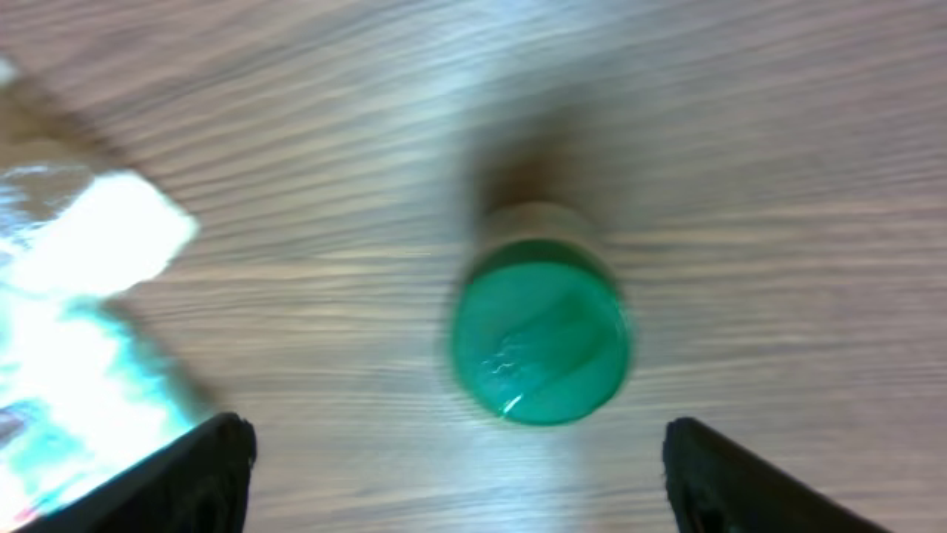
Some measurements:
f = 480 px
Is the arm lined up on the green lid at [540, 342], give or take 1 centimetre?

no

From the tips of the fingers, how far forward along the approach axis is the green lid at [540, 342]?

About 6.5 centimetres.

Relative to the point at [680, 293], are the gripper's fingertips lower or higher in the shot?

Lower.

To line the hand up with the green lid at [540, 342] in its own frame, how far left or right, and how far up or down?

Right by 2.4 centimetres / down by 2.0 centimetres.

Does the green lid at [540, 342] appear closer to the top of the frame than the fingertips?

Yes.

